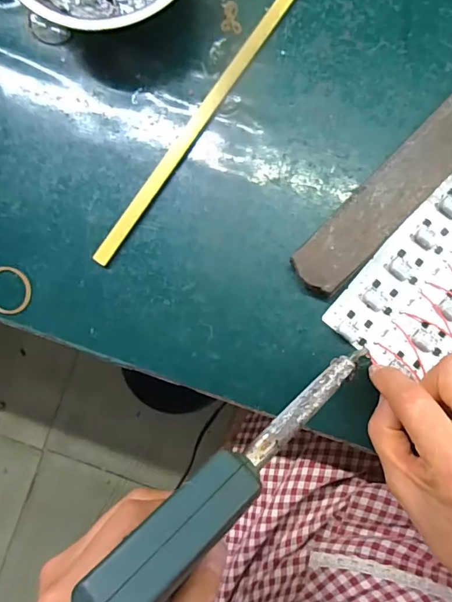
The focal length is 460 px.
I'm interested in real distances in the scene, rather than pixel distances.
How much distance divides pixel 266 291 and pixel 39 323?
0.150m

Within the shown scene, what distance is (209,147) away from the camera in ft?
1.018

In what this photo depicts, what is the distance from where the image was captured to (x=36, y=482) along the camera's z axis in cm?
109.0

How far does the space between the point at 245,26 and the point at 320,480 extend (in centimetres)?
33.7

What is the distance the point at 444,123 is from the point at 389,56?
6.4 cm

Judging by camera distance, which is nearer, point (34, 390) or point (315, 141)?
point (315, 141)

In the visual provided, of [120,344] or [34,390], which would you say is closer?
[120,344]

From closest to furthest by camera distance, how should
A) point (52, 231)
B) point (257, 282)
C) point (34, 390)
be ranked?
point (257, 282) → point (52, 231) → point (34, 390)

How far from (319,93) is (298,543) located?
1.092 feet

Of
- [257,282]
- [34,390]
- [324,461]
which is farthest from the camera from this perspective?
[34,390]

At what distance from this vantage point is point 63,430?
3.654 feet

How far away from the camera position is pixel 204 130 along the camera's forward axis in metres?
0.312

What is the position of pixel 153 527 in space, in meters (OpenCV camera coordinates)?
(-0.028, 0.093, 0.193)

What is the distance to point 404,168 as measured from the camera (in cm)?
27.0

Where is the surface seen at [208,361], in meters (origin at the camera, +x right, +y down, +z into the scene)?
(-0.009, 0.040, 0.299)

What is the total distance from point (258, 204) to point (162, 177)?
66mm

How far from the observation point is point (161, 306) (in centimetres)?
30.6

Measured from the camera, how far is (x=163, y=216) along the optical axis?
0.313 m

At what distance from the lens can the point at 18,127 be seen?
0.336 metres

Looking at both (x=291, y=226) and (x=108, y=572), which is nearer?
(x=108, y=572)

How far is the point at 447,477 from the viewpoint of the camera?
0.633ft

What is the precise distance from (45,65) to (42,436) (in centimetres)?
93.7

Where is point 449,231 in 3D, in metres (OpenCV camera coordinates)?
(0.144, -0.044, 0.277)
